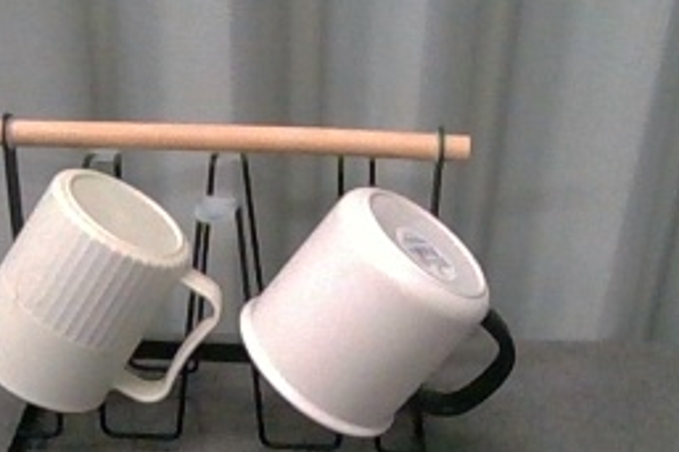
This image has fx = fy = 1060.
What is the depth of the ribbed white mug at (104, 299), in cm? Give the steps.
Physical size: about 11.6 cm
Opposite edges: (38, 406), (161, 208)
Size in pixels = sqrt((161 - 38)^2 + (406 - 208)^2) = 233 px
Depth = focal length * physical size / size in pixels = 1060 * 11.6 / 233 = 52.8 cm
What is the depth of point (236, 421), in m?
0.609
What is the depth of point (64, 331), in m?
0.501
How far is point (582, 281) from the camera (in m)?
0.694
